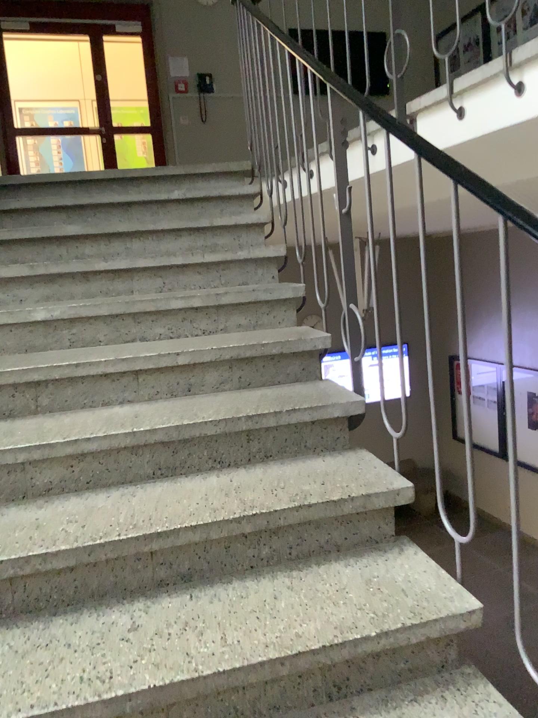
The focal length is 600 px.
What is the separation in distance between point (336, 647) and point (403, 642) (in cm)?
15

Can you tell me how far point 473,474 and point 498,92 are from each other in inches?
55.5

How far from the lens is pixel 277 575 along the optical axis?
141 centimetres

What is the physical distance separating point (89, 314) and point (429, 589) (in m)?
1.51

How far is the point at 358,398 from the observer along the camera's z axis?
1.80 metres

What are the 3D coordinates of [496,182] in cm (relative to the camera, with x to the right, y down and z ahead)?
(89, -66, 234)

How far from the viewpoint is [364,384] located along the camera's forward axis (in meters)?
1.75

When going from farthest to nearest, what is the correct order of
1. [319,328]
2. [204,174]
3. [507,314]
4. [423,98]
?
[204,174] > [423,98] > [319,328] > [507,314]

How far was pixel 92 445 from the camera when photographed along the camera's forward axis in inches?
63.8

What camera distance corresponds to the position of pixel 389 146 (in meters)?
2.44

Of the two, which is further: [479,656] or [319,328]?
[319,328]

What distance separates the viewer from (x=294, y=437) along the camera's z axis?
1.76 metres

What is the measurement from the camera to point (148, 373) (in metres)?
1.97

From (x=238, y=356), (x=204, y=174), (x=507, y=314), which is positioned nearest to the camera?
(x=507, y=314)

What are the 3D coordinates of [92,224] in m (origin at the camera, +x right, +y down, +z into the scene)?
(-0.83, -0.60, 2.82)

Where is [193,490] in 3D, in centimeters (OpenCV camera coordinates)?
(-20, 37, 157)

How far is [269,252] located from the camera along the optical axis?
257 centimetres

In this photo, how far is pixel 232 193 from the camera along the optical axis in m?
3.00

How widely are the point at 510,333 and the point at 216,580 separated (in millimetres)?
865

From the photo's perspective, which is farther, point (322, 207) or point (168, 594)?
point (322, 207)

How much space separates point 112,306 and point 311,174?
876 mm

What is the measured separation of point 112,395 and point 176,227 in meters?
1.13

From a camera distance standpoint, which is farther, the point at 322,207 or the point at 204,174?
the point at 204,174
